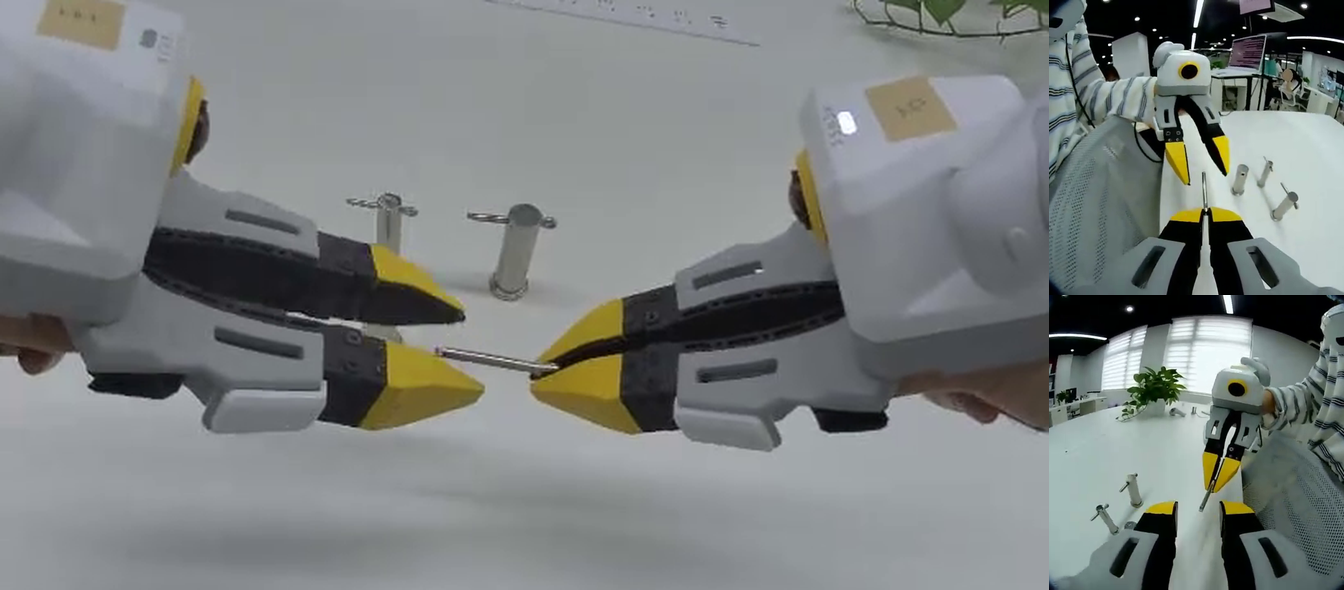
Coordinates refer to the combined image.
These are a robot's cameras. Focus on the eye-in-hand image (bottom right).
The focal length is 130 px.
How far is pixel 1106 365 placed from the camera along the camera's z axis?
278.3 cm

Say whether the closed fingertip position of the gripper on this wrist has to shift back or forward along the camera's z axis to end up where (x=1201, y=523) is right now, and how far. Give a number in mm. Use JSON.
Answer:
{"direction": "forward", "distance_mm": 81}

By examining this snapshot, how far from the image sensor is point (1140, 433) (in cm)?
55.1

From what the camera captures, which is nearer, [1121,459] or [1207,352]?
[1121,459]

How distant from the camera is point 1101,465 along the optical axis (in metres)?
0.292

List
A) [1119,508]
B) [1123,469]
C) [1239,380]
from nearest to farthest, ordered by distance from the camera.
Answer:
[1239,380], [1119,508], [1123,469]

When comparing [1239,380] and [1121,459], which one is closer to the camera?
[1239,380]

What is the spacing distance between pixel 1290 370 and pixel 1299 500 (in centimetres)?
258.7

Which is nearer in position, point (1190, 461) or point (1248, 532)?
point (1248, 532)

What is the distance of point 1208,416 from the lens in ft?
3.578

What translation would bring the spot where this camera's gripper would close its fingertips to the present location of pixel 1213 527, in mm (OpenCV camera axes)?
(26, 86, 77)

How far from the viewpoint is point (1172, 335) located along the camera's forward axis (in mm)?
2085

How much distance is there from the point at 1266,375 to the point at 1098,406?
348.7 cm

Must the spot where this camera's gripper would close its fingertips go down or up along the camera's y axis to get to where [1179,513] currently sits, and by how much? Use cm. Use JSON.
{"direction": "down", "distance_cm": 6.9}

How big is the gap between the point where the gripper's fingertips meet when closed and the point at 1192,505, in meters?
0.137

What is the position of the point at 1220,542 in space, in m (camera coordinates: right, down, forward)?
(0.038, 0.161, 0.161)

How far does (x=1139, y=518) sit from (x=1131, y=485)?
63mm

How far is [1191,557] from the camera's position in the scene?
13.4 cm

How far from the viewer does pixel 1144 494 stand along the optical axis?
240mm

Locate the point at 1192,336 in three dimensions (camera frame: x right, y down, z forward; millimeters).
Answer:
(-69, -2152, 2011)

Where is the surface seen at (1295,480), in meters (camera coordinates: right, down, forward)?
(0.204, 0.078, 0.203)

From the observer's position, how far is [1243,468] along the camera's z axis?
0.381 metres

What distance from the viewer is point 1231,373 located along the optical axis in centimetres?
14.6

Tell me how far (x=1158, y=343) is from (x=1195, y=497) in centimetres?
315.5

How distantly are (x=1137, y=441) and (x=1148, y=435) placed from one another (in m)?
0.073

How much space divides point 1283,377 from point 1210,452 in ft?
8.295

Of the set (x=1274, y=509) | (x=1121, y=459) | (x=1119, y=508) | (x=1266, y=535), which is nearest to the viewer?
(x=1266, y=535)
